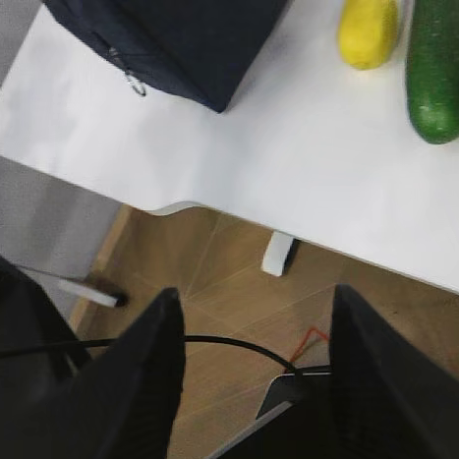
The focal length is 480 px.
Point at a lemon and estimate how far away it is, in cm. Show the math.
Position in the image: (368, 28)
Opposite edges: (338, 34), (396, 34)
Size in the image = 396 - 338 = 58 px
True size ≈ 4.4 cm
Depth = focal length * true size / size in the image = 480 * 4.4 / 58 = 36.4 cm
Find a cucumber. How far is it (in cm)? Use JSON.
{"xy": [437, 61], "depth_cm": 32.8}
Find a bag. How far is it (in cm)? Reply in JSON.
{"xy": [193, 49], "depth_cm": 41.1}
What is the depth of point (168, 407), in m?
0.10
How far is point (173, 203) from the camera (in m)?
0.48
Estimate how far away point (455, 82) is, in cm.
32.4
